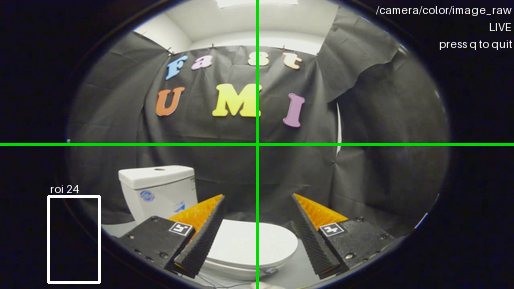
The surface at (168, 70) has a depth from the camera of 0.91 m.
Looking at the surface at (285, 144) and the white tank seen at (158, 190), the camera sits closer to the white tank seen at (158, 190).
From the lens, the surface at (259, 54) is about 0.98 m away.
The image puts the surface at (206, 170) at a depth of 1.00 m.
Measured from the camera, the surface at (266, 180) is 1.04 m away.
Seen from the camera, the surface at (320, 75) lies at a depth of 0.98 m.
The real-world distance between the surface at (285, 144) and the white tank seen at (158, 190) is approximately 0.93 m.
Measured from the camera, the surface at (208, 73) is 0.96 m away.
